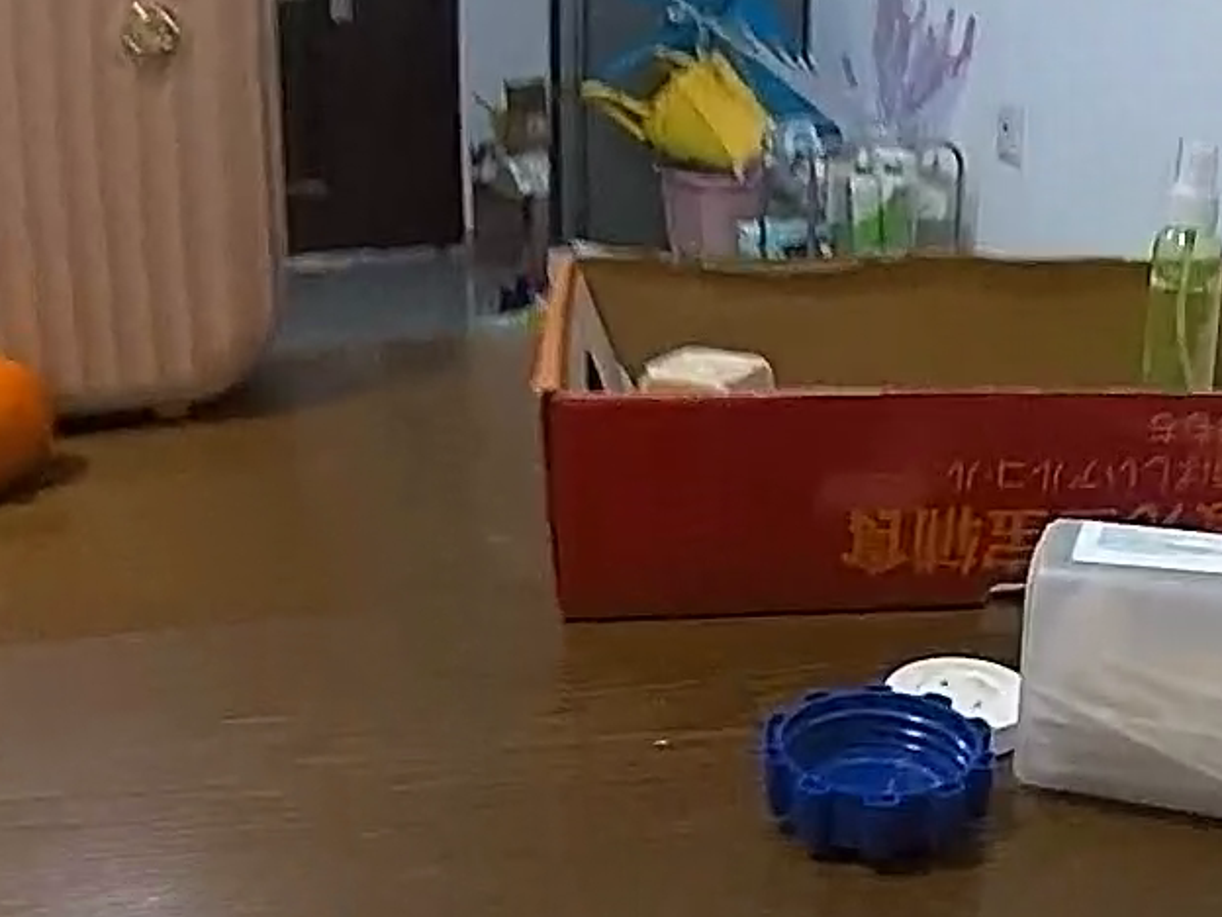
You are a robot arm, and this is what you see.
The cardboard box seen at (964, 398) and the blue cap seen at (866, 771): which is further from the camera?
It would be the cardboard box.
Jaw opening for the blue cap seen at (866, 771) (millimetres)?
That'd be about 52 millimetres.
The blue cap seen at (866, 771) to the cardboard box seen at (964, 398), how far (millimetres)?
About 135 millimetres, straight-line.
